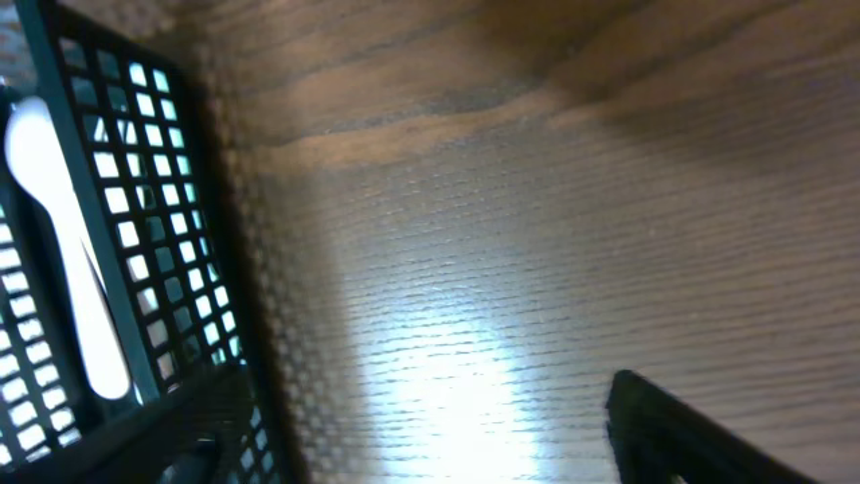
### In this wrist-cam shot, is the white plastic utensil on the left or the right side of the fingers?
left

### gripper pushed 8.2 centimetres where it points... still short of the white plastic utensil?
yes

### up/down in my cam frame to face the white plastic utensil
up

